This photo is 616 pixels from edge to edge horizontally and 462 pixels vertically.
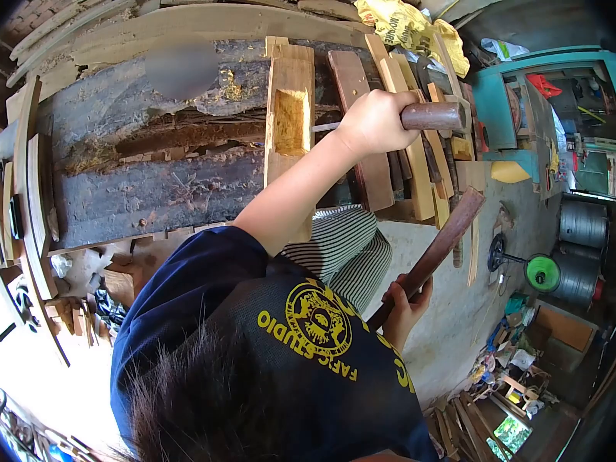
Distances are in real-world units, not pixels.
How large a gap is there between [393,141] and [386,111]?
0.039 m

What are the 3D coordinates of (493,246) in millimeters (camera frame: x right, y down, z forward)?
(1933, 161, 1900)

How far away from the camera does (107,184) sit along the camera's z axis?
33.9 cm

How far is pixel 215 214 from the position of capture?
0.421 meters

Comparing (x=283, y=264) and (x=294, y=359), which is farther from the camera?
(x=283, y=264)

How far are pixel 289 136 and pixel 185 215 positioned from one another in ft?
0.809

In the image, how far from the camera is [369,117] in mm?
255

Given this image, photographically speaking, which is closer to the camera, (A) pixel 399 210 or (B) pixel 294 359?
(B) pixel 294 359

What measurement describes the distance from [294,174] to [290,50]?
30.2cm

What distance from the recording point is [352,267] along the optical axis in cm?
63.6

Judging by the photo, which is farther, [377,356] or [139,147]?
[139,147]

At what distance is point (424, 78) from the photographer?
1.636 ft

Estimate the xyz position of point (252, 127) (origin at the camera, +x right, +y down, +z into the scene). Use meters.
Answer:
(-0.153, -0.287, 0.602)

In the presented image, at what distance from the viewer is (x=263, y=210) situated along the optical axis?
11.99 inches

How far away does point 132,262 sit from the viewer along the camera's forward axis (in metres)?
0.942

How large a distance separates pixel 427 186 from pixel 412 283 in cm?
26.3

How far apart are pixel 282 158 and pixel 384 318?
1.132 feet

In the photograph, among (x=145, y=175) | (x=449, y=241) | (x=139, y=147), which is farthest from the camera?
(x=139, y=147)

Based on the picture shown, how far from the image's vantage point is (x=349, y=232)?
624 mm

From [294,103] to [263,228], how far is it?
10.23 inches

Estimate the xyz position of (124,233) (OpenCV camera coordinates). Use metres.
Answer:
(-0.365, 0.004, 0.367)

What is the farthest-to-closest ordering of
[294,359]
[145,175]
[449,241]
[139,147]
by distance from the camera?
[139,147] → [145,175] → [449,241] → [294,359]

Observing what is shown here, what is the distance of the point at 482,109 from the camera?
45.73 inches
